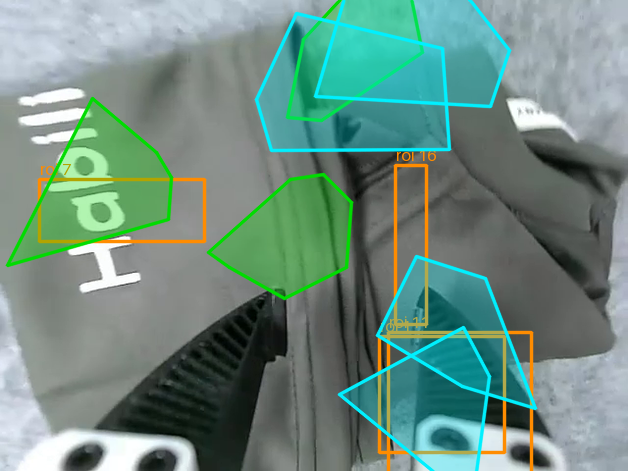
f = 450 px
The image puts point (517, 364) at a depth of 19cm.
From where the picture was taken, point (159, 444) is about 7cm away.
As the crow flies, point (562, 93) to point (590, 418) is 14cm.
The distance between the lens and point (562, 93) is 16cm.
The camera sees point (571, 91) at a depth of 16cm.
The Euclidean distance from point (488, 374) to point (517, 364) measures 12cm.
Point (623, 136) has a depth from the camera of 17cm.
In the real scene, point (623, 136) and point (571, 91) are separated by 3cm, point to point.
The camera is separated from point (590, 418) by 20cm.
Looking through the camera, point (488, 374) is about 9cm away.
